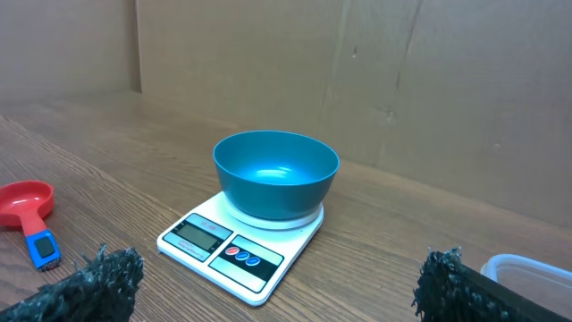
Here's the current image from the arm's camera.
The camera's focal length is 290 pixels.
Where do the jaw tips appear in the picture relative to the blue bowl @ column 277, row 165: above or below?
The jaw tips appear below the blue bowl @ column 277, row 165 in the picture.
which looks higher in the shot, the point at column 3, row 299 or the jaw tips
The jaw tips are higher in the shot.
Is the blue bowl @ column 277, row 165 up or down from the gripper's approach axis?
In the end effector's frame, pointing straight at the blue bowl @ column 277, row 165 requires the gripper to move down.
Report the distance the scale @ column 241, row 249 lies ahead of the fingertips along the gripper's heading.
19.1 cm forward.
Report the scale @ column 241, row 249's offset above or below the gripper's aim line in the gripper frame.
In the tool frame, the vertical correction needed to align with the scale @ column 241, row 249 is 16.3 cm down.
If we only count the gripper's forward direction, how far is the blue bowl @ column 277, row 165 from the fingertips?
Looks like 34.9 cm.
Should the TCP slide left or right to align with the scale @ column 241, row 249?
Left, as far as I can tell.
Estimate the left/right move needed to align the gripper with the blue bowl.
1.2 cm to the left to line up with the blue bowl.
